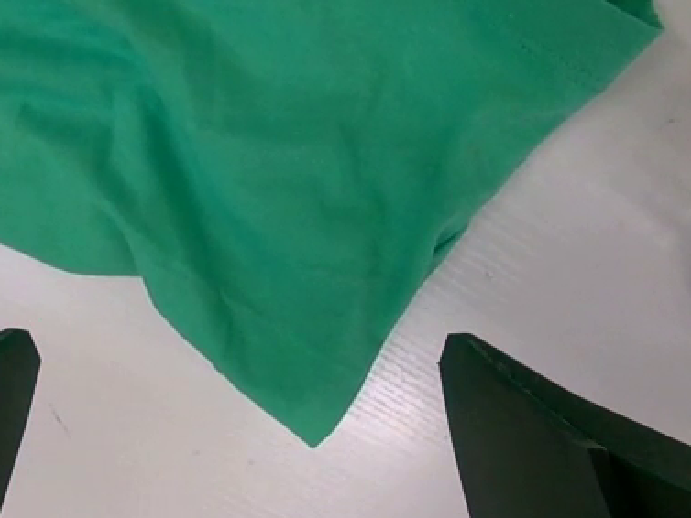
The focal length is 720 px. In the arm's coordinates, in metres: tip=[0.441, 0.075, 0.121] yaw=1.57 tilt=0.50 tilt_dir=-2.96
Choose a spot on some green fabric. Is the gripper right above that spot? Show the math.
Green fabric: at (233, 63)
Spot straight below the gripper: (274, 212)
Gap right in the image ≈ -0.013 m
Gap up in the image ≈ 0.046 m
Image right, in the arm's axes = (cos(yaw), sin(yaw)) = (cos(1.57), sin(1.57)) = (0.001, 1.000)
Image up, in the arm's axes = (-sin(yaw), cos(yaw)) = (-1.000, 0.001)
Move = gap right × image right + gap up × image up = -0.013 × (0.001, 1.000) + 0.046 × (-1.000, 0.001) = (-0.046, -0.013) m
Goal = tip + move = (0.441, 0.075) + (-0.046, -0.013) = (0.395, 0.062) m
Length of the move = √((-0.046)² + (-0.013)²) = 0.048 m
Lined up (within 0.02 m)? 0.048 ≥ 0.02, so no
